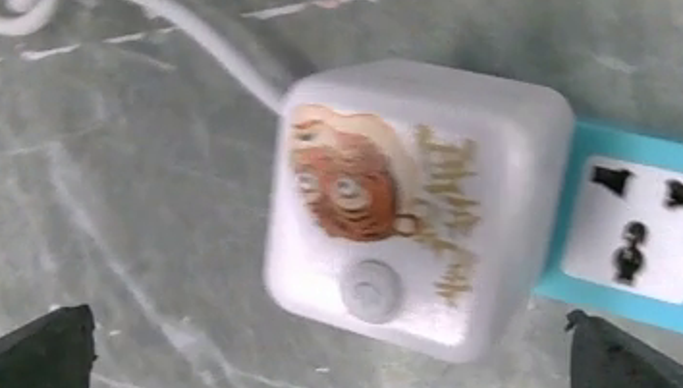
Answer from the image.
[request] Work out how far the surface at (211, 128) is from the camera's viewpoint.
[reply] Somewhere near 30.1 centimeters.
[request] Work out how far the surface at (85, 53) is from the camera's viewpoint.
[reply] Somewhere near 31.8 centimeters.
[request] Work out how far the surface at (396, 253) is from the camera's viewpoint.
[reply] Somewhere near 18.0 centimeters.
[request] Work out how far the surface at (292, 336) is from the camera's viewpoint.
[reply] Somewhere near 29.8 centimeters.
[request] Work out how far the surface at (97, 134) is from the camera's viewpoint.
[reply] Somewhere near 32.1 centimeters.
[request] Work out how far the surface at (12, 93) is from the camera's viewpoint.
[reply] Somewhere near 33.5 centimeters.
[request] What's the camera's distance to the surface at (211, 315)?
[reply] 31.1 centimeters.
